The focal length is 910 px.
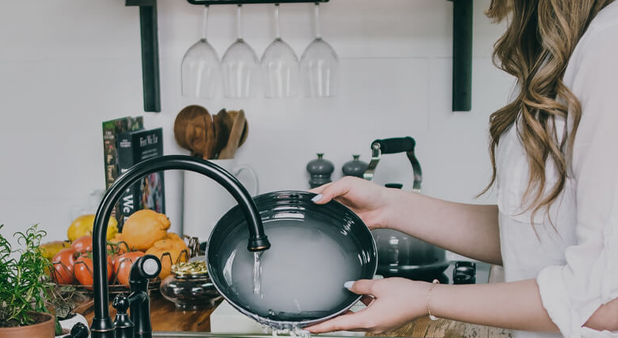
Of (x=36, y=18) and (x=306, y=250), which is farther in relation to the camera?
(x=36, y=18)

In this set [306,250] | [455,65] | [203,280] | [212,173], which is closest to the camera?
[212,173]

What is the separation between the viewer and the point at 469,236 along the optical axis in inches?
58.9

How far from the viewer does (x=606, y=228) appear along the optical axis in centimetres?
99

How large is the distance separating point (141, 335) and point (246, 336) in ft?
0.61

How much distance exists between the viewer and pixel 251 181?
7.65 ft

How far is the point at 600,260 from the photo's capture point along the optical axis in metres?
1.00

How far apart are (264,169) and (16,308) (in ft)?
3.98

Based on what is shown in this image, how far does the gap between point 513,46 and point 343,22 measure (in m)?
1.02

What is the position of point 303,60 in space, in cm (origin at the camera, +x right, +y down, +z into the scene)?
(-1, -26, 220)

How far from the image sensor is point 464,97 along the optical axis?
2246mm

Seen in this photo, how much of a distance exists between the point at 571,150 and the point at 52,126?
170cm

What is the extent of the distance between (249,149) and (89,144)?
0.44 meters

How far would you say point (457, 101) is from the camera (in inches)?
88.7

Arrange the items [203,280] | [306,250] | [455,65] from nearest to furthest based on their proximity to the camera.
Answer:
[306,250] → [203,280] → [455,65]

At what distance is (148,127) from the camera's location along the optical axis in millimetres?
2404

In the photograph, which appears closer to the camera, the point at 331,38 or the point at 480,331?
the point at 480,331

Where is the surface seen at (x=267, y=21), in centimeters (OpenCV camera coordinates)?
(-11, -38, 234)

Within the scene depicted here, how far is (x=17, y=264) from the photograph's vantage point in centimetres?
119

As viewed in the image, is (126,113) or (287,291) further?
(126,113)

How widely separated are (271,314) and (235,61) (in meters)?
1.00

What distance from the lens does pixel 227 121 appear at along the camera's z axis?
2.30 m

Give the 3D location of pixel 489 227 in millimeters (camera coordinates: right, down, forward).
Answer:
(294, 96, 1485)
